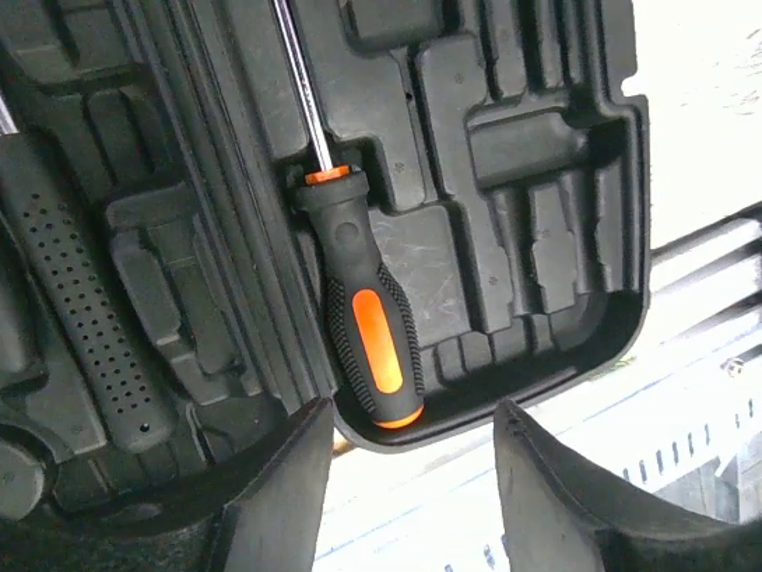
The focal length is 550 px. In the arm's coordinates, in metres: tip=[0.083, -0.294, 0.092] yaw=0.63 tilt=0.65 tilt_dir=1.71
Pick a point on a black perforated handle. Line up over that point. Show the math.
Black perforated handle: pixel (52, 231)
Where the gripper would land: (364, 353)
Offset right in the picture ≈ -0.092 m
Offset up in the picture ≈ 0.046 m
Picture right, in the arm's axes = (cos(yaw), sin(yaw)) = (cos(0.63), sin(0.63)) = (0.808, 0.589)
Picture up, in the arm's axes = (-sin(yaw), cos(yaw)) = (-0.589, 0.808)
Move = offset right × picture right + offset up × picture up = -0.092 × (0.808, 0.589) + 0.046 × (-0.589, 0.808) = (-0.101, -0.017) m
New position = tip + move = (0.083, -0.294) + (-0.101, -0.017) = (-0.018, -0.311) m
Distance to move = √((-0.101)² + (-0.017)²) = 0.102 m
Lined up already (within 0.02 m)? 0.102 ≥ 0.02, so no
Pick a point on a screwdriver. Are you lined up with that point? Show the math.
Screwdriver: pixel (369, 318)
Where the gripper would land: (364, 353)
Offset right in the picture ≈ 0.002 m
Offset up in the picture ≈ 0.013 m
Picture right, in the arm's axes = (cos(yaw), sin(yaw)) = (cos(0.63), sin(0.63)) = (0.808, 0.589)
Picture up, in the arm's axes = (-sin(yaw), cos(yaw)) = (-0.589, 0.808)
Move = offset right × picture right + offset up × picture up = 0.002 × (0.808, 0.589) + 0.013 × (-0.589, 0.808) = (-0.006, 0.012) m
New position = tip + move = (0.083, -0.294) + (-0.006, 0.012) = (0.077, -0.282) m
Distance to move = √((-0.006)² + 0.012²) = 0.013 m
Lined up (within 0.02 m)? 0.013 < 0.02, so yes
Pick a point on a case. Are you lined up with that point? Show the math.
Case: pixel (484, 115)
Where the gripper would land: (364, 353)
Offset right in the picture ≈ 0.049 m
Offset up in the picture ≈ 0.082 m
Picture right, in the arm's axes = (cos(yaw), sin(yaw)) = (cos(0.63), sin(0.63)) = (0.808, 0.589)
Picture up, in the arm's axes = (-sin(yaw), cos(yaw)) = (-0.589, 0.808)
Move = offset right × picture right + offset up × picture up = 0.049 × (0.808, 0.589) + 0.082 × (-0.589, 0.808) = (-0.009, 0.095) m
New position = tip + move = (0.083, -0.294) + (-0.009, 0.095) = (0.074, -0.199) m
Distance to move = √((-0.009)² + 0.095²) = 0.095 m
Lined up (within 0.02 m)? 0.095 ≥ 0.02, so no
